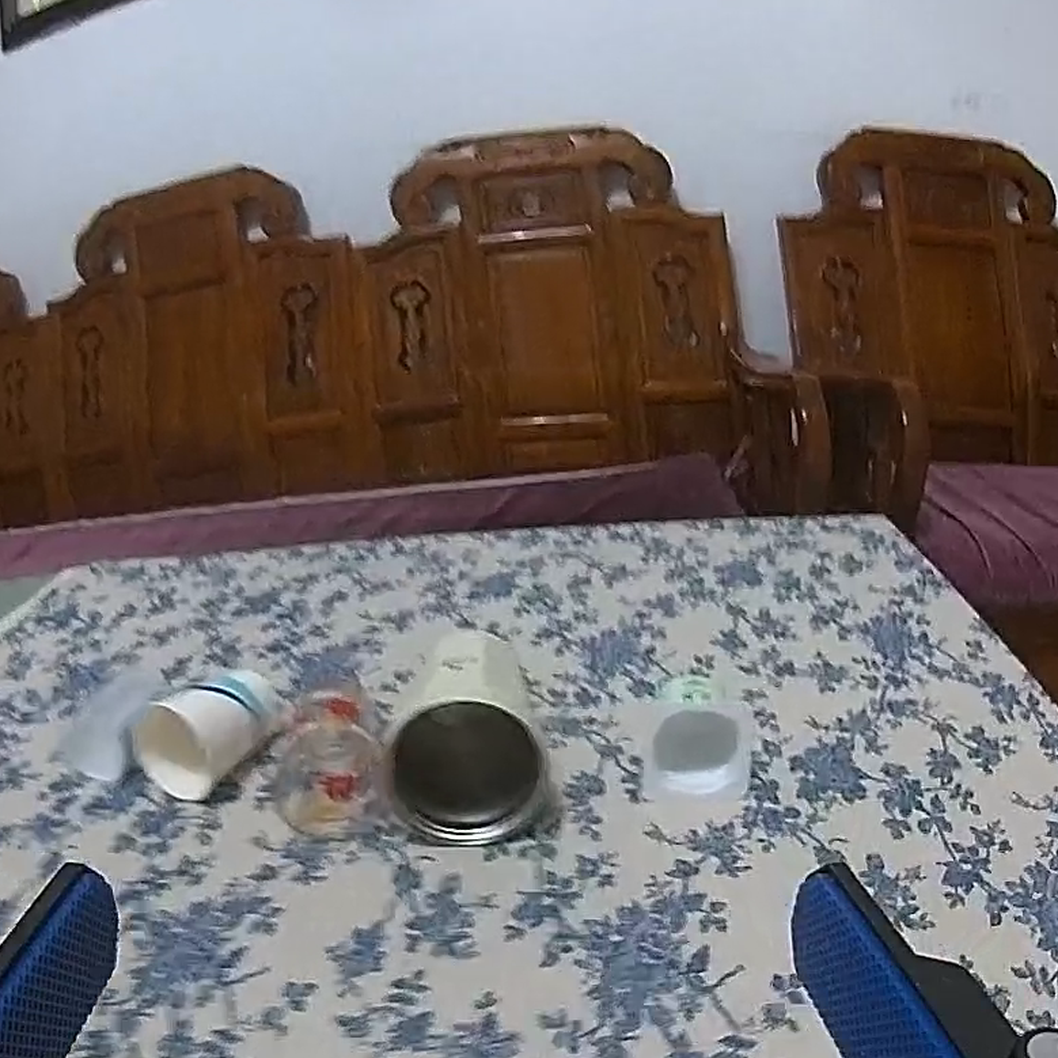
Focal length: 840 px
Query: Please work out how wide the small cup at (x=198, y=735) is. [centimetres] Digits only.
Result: 6.2
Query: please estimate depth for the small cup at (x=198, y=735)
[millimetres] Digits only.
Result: 505
